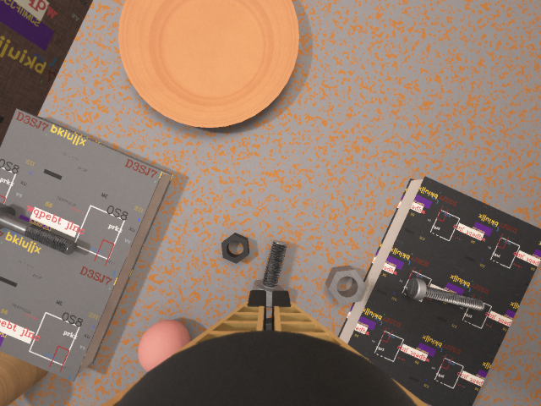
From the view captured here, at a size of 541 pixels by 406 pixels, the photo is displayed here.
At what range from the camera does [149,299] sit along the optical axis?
0.269 metres

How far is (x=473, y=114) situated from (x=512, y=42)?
84 mm

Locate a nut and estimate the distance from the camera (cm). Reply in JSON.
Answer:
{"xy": [232, 255], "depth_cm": 25.9}

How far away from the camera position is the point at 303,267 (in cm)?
26.9

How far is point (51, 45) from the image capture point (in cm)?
46.2

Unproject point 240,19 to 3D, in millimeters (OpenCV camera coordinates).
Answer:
(-30, -186, 260)

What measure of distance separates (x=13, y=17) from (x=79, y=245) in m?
0.419

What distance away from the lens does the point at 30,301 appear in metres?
0.240

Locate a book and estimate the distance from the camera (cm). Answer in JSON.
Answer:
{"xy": [450, 261], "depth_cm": 24.4}

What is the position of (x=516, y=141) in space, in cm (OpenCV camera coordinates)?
(25.7, -6.4, 26.8)

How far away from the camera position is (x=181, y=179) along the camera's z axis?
0.267m

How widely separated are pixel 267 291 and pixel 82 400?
9.24 inches

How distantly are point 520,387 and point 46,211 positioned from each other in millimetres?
512

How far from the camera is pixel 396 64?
266mm

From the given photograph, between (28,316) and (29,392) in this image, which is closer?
(28,316)

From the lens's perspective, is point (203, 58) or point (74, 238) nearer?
point (74, 238)

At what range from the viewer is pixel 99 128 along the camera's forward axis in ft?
0.871

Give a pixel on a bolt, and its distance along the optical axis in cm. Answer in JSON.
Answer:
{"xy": [272, 271], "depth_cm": 24.7}

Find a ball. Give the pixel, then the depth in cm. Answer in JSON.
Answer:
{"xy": [161, 342], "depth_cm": 22.8}

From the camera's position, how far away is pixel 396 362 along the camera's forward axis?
0.804 feet
